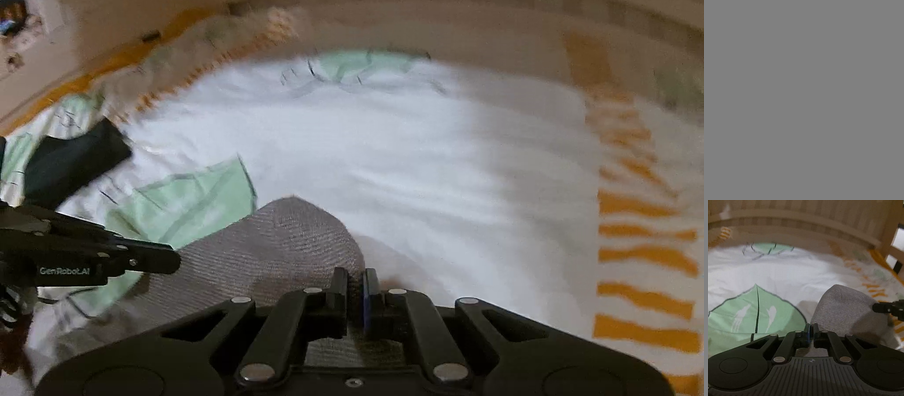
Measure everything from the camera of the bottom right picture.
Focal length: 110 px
Where along the depth axis is the bedsheet near (777,275), counting from the camera in centimeters? Number only.
33.3

Along the viewing direction, how far away is the pale wooden slatted headboard near (813,222) in centimeters? Number only.
73.9

How far is the bedsheet near (777,275) away from the spot at (732,242) in centimeters? Number only.
50.0

the depth at the spot at (742,238) in centimeters? Number only.
56.5

